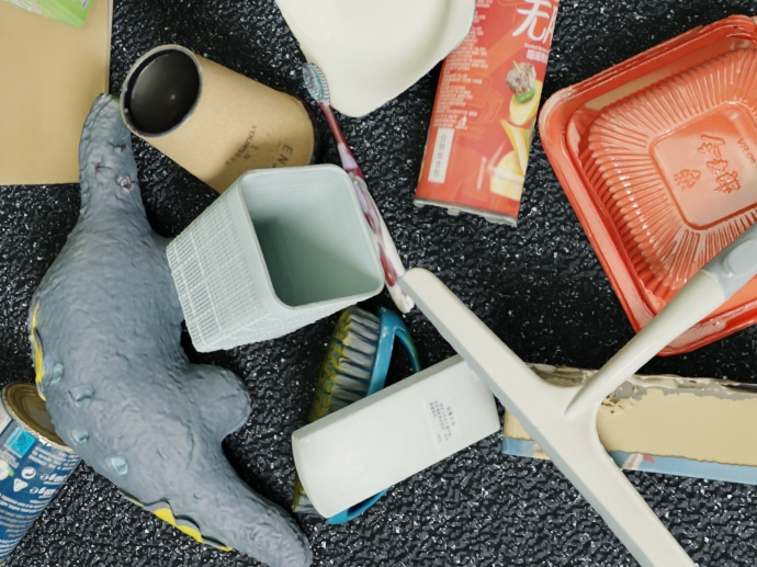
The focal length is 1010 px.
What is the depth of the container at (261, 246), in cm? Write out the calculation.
Edges: (173, 284), (365, 220)
True size parallel to the image plane ≈ 13.1 cm
Apparent size = √((365 − 173)² + (284 − 220)²) = 202 px
Distance = focal length × true size ÷ apparent size = 1010 × 13.1 ÷ 202 = 65.5 cm
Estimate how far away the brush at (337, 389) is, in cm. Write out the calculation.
Edges: (389, 309), (326, 522)
True size parallel to the image plane ≈ 14.7 cm
Apparent size = √((389 − 326)² + (522 − 309)²) = 222 px
Distance = focal length × true size ÷ apparent size = 1010 × 14.7 ÷ 222 = 66.9 cm
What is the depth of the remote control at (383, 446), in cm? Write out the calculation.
Edges: (299, 480), (487, 387)
True size parallel to the image plane ≈ 13.1 cm
Apparent size = √((487 − 299)² + (480 − 387)²) = 210 px
Distance = focal length × true size ÷ apparent size = 1010 × 13.1 ÷ 210 = 63.0 cm
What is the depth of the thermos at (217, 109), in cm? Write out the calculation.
Edges: (124, 81), (308, 164)
True size parallel to the image plane ≈ 13.4 cm
Apparent size = √((308 − 124)² + (164 − 81)²) = 202 px
Distance = focal length × true size ÷ apparent size = 1010 × 13.4 ÷ 202 = 67.0 cm
